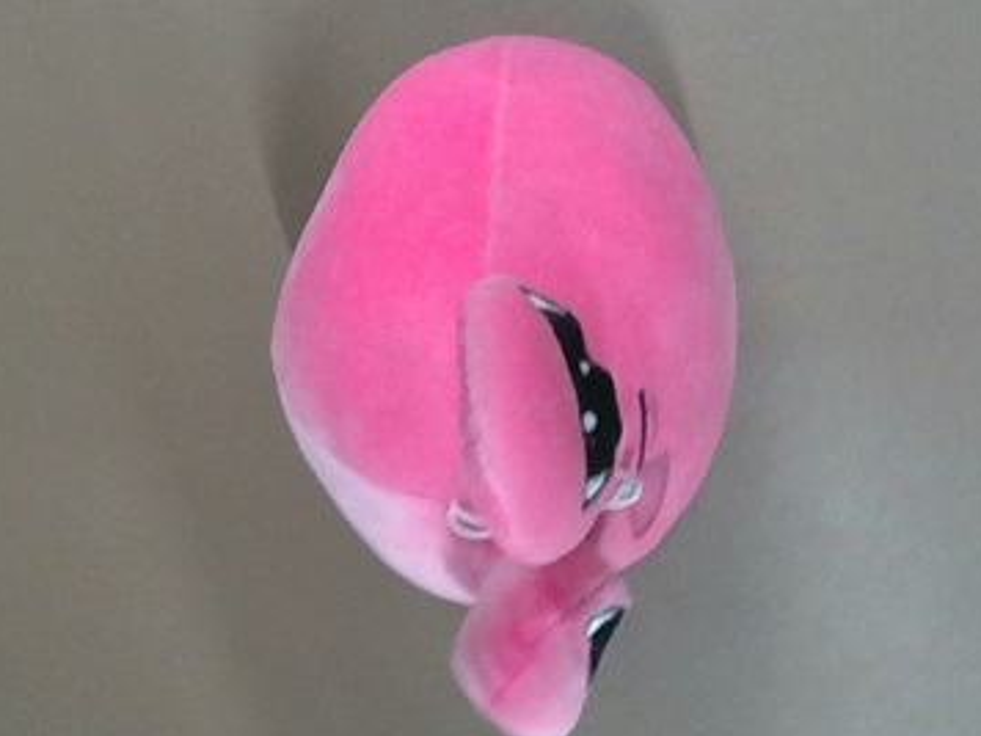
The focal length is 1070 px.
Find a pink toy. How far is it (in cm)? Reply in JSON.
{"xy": [508, 321], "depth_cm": 23.6}
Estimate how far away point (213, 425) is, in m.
0.443
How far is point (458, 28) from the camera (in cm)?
35.9
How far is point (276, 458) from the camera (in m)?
0.444
